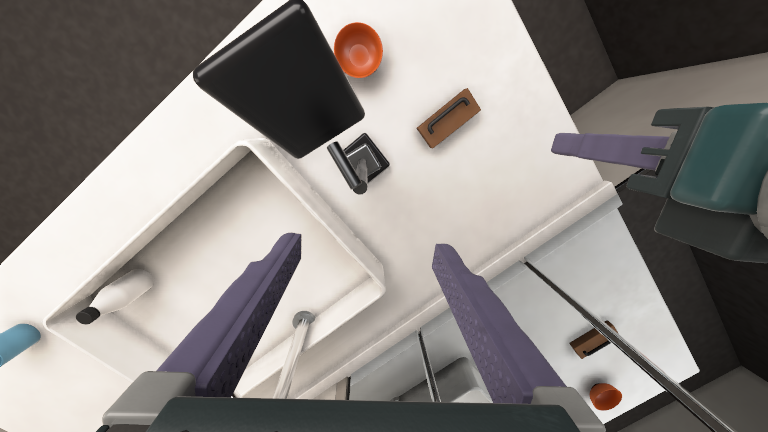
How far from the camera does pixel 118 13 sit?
1256mm

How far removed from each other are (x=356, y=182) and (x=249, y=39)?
18.1 centimetres

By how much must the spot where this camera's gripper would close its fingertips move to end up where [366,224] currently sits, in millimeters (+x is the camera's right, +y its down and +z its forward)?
(-37, 1, 556)

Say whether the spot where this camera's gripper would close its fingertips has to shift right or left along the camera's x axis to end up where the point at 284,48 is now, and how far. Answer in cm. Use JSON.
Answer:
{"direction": "left", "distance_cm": 7.9}

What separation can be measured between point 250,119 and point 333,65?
104 millimetres

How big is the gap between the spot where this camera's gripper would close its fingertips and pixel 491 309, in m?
0.081

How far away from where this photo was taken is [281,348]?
0.794m

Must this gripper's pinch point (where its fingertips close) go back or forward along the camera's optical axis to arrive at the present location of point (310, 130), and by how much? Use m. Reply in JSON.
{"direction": "forward", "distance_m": 0.177}

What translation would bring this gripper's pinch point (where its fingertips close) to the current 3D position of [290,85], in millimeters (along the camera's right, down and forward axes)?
(-85, -153, 108)

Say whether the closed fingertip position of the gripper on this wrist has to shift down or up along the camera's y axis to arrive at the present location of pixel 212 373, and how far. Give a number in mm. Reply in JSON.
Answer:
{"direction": "down", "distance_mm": 19}

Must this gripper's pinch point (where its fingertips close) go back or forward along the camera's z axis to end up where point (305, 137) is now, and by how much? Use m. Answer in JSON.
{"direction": "forward", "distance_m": 0.184}

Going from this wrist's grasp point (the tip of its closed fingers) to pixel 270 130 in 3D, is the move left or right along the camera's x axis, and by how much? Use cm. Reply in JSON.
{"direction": "left", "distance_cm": 12.2}

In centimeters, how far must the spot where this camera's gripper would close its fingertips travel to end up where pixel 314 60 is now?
20.6

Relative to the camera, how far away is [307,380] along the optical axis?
87.8 cm

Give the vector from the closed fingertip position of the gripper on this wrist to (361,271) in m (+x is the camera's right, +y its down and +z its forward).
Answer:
(-0.054, 0.135, 0.599)

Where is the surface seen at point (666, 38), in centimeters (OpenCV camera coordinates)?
(120.7, -75.8, 116.2)

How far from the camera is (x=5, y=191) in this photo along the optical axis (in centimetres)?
146.9

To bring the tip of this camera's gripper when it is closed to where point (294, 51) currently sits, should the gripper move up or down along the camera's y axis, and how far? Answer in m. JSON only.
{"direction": "up", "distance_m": 0.170}

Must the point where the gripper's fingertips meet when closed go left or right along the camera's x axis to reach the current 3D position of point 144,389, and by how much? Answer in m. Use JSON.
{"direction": "left", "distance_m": 0.044}

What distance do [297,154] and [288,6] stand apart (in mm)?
179
